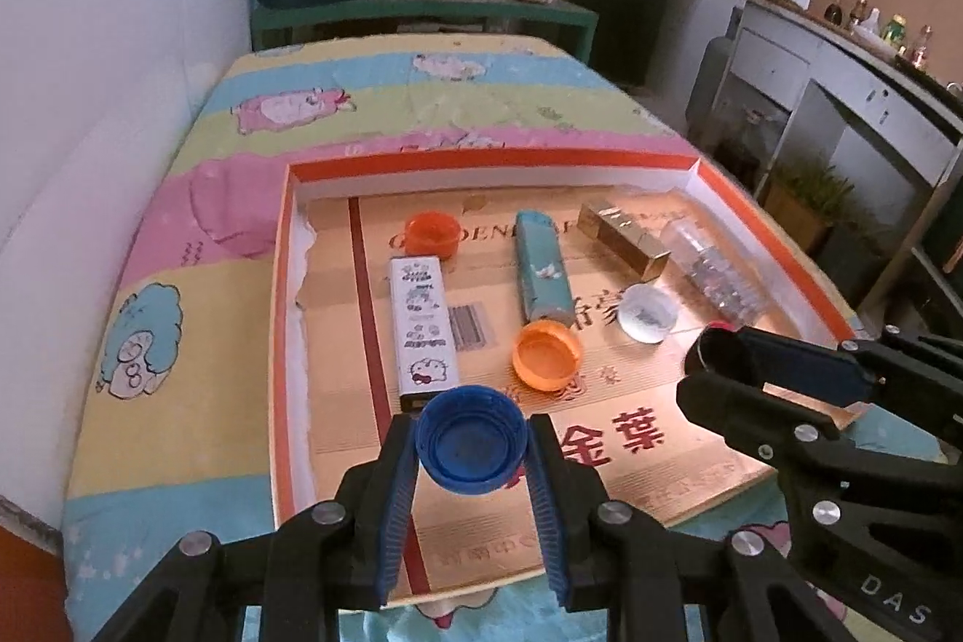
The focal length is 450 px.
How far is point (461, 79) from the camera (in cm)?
44.1
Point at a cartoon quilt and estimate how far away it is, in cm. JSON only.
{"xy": [172, 442], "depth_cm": 14.9}
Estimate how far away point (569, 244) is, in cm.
25.3
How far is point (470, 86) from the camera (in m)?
0.43
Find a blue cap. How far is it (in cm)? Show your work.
Position in the image: (472, 432)
Edge pixels: (423, 410), (517, 467)
Apparent span = √((517 - 423)² + (467 - 410)²) = 110 px
Real span ≈ 3.0 cm
Depth = focal length · real span / apparent span = 450 · 3.0 / 110 = 12.3 cm
